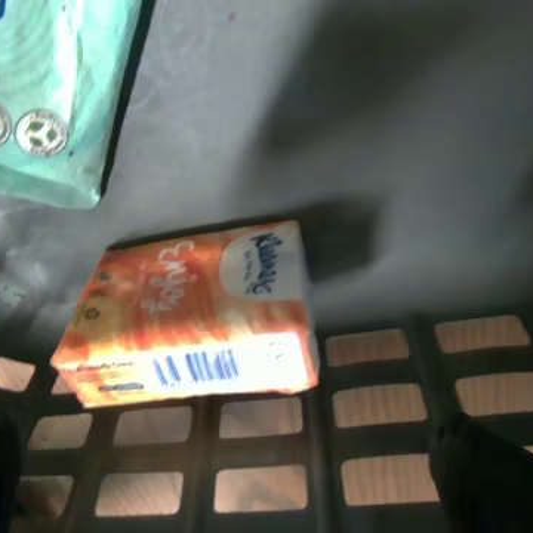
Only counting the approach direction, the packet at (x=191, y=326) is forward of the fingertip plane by 4.4 centimeters.
